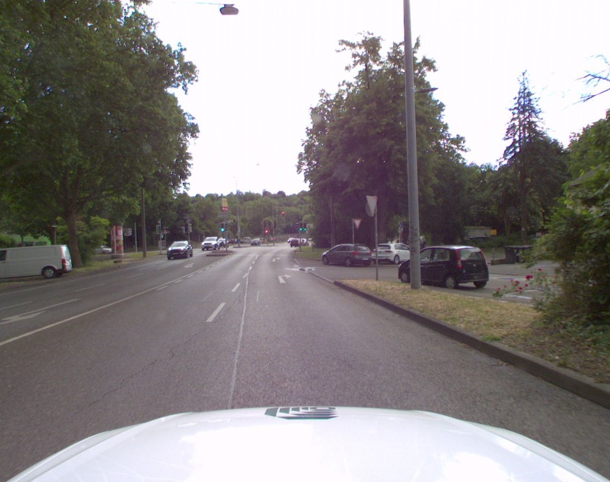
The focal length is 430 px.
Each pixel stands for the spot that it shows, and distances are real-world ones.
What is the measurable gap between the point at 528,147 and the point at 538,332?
3798 cm

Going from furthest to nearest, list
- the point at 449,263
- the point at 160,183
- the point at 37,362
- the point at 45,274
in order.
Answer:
the point at 160,183, the point at 45,274, the point at 449,263, the point at 37,362

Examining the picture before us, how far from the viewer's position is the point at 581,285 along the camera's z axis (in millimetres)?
6445

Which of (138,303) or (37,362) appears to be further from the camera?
(138,303)

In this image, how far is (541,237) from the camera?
6780mm

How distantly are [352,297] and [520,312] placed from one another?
5.23 m

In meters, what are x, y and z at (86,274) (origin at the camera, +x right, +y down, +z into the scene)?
(-13.85, 2.09, 26.92)

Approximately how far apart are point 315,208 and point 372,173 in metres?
22.1

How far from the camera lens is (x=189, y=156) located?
32.8 m

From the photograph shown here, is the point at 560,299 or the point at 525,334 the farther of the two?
the point at 560,299

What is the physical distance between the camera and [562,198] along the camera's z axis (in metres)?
6.91

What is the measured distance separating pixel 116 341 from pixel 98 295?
7.98 m

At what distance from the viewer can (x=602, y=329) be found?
5826mm

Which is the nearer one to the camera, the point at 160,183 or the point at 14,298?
the point at 14,298

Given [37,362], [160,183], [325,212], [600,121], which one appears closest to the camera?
[37,362]

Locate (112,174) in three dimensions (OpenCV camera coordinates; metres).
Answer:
(-15.70, -5.34, 34.69)

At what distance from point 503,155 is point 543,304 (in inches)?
1520

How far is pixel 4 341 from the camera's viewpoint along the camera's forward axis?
23.3 feet

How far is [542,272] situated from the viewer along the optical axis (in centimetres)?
762

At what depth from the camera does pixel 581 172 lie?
20.2 ft

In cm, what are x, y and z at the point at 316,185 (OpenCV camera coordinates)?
(94, -499, 3966)

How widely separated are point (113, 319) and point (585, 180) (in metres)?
9.11

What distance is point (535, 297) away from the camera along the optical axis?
729cm
